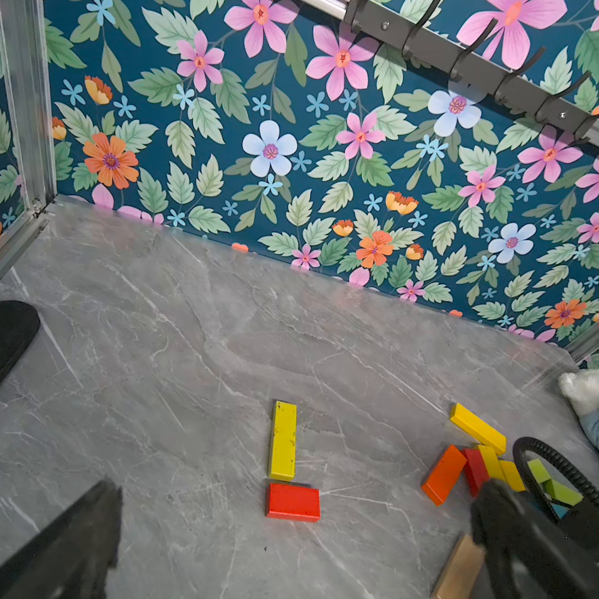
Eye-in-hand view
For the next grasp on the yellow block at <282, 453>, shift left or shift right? left
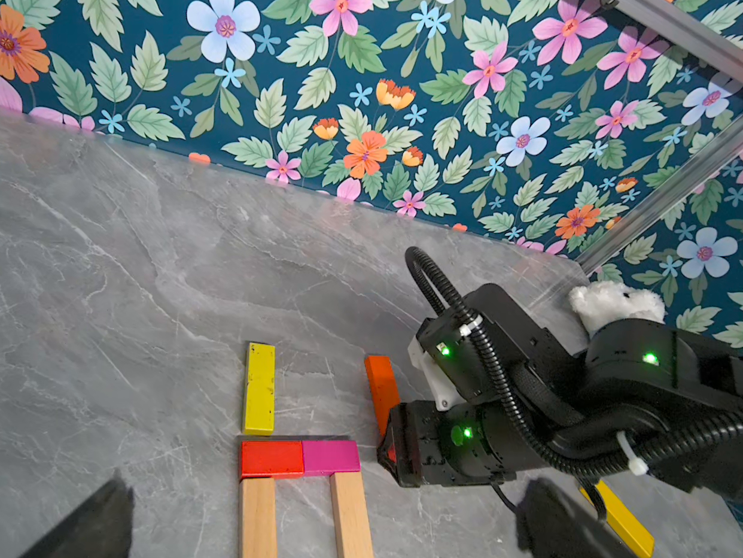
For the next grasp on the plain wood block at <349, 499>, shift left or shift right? right
